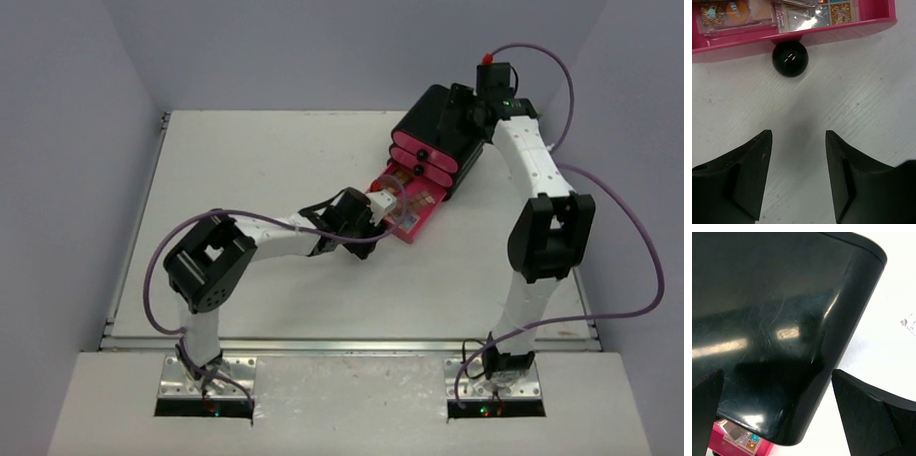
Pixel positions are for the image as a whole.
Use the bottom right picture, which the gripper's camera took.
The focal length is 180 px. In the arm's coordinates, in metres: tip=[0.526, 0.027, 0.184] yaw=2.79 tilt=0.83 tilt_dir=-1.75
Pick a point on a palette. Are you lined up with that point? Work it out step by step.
Palette: at (738, 434)
Going straight down, the gripper lands at: (778, 371)
Offset right in the picture: about -0.101 m
Offset up in the picture: about -0.143 m
Picture right, in the arm's axes = (cos(yaw), sin(yaw)) = (cos(2.79), sin(2.79)) = (-0.939, 0.344)
Picture up, in the arm's axes = (-sin(yaw), cos(yaw)) = (-0.344, -0.939)
Move = offset right * picture right + offset up * picture up = -0.101 * (-0.939, 0.344) + (-0.143) * (-0.344, -0.939) = (0.144, 0.100) m
Goal = tip + move = (0.526, 0.027) + (0.144, 0.100) = (0.670, 0.127) m
Length of the move = sqrt(0.144^2 + 0.100^2) = 0.175 m
Lined up (within 0.02 m)? 0.175 >= 0.02, so no
